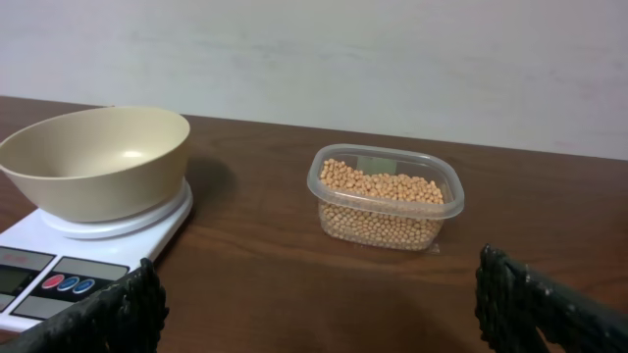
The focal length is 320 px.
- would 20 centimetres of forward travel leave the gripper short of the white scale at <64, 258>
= No.
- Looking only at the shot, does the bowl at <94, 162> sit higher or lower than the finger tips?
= Higher.
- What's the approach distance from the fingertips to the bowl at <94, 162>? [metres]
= 0.275
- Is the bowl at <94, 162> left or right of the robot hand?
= left
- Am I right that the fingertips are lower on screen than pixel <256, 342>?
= No.
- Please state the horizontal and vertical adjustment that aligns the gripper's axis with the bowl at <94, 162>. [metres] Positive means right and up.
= [-0.260, -0.072]
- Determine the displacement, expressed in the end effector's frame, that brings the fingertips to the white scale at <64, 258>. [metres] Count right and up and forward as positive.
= [-0.223, -0.115, 0.153]
